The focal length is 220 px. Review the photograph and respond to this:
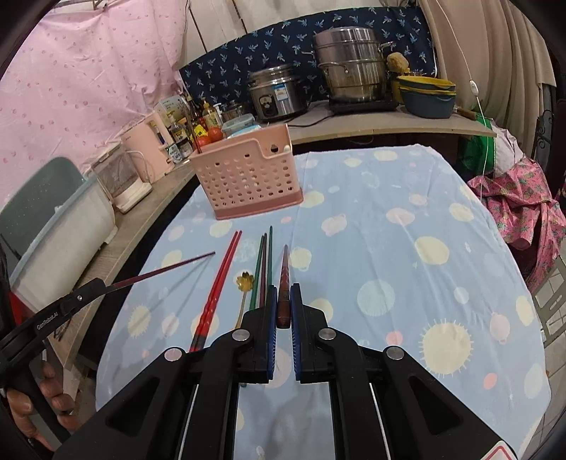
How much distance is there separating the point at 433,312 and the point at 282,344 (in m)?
0.180

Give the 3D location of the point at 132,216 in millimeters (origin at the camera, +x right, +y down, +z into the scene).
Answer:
(-452, -65, 537)

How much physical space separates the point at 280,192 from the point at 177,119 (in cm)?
103.7

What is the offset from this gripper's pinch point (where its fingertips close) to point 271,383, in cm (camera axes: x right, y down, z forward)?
(-1.5, 11.9, 6.9)

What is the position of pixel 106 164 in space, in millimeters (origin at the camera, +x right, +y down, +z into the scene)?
(-637, -263, 560)

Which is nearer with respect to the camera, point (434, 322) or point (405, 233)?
point (434, 322)

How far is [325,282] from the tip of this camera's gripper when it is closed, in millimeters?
156

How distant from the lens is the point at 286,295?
120 millimetres

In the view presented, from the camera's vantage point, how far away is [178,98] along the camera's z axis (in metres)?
1.029

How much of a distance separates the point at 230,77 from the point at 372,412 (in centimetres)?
140.6

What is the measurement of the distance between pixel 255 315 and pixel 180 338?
0.799ft

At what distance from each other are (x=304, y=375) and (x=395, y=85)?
107.9 cm

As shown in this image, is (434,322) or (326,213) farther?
(326,213)

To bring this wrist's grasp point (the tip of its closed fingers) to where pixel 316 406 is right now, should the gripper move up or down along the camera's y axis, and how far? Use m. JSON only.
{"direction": "down", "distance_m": 0.130}

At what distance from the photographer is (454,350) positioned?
0.157 meters

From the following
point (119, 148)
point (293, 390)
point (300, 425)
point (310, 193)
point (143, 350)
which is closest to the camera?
point (300, 425)

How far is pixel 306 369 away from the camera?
6.2 centimetres

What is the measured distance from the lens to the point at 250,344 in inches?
2.84

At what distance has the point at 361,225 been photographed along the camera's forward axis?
0.327m

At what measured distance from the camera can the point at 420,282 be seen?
230 millimetres

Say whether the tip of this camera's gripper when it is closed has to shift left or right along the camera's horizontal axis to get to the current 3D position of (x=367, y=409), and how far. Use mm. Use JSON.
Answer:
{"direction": "right", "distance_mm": 20}

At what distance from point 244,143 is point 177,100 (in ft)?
3.681

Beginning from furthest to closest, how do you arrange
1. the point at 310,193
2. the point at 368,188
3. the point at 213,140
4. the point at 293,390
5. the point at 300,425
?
the point at 213,140 → the point at 310,193 → the point at 368,188 → the point at 293,390 → the point at 300,425

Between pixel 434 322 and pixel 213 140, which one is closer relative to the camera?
pixel 434 322

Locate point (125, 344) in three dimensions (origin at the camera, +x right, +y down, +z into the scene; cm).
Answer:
(-27.4, 18.3, 26.9)

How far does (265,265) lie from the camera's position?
12.68 inches

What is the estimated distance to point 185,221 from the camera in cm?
47.1
